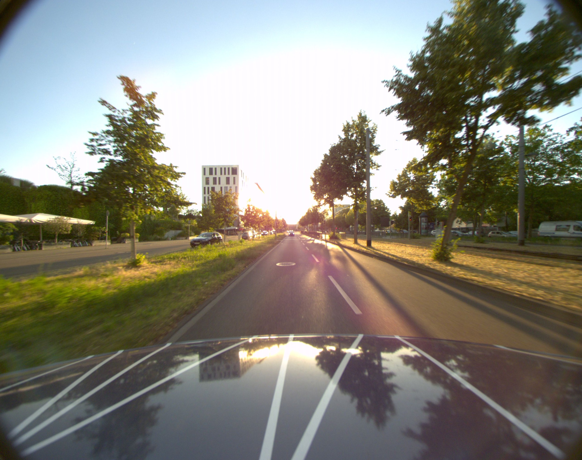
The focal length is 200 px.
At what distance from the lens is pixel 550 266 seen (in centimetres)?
756

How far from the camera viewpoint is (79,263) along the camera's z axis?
10.8 metres

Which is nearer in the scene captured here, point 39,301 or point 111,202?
point 39,301

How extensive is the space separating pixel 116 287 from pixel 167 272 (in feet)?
7.47

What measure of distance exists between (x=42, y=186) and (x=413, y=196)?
4419 centimetres

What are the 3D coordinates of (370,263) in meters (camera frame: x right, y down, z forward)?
(3.80, 1.49, 9.90)

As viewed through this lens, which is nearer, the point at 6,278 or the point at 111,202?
the point at 111,202

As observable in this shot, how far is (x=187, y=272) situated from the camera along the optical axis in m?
7.56

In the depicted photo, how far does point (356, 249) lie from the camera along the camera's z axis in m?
14.6

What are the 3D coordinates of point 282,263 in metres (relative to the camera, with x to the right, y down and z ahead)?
(-0.48, 1.55, 10.10)

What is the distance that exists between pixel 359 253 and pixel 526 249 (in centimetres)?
1128

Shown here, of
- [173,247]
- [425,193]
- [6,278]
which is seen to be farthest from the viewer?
[425,193]

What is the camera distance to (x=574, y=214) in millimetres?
32596

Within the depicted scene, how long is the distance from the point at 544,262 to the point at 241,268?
12.6 metres

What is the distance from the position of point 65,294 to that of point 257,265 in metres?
6.17

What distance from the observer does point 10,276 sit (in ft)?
25.4

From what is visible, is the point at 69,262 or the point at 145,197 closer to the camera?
the point at 145,197

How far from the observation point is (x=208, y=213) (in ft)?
148

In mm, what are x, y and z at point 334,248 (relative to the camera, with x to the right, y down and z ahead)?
(3684, 1363, 17712)

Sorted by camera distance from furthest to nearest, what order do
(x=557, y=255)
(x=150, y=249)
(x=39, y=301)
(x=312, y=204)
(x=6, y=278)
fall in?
1. (x=312, y=204)
2. (x=150, y=249)
3. (x=557, y=255)
4. (x=6, y=278)
5. (x=39, y=301)

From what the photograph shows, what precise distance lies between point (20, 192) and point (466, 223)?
9534 centimetres

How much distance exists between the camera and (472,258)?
9.78 metres

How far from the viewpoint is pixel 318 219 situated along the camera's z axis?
158 ft
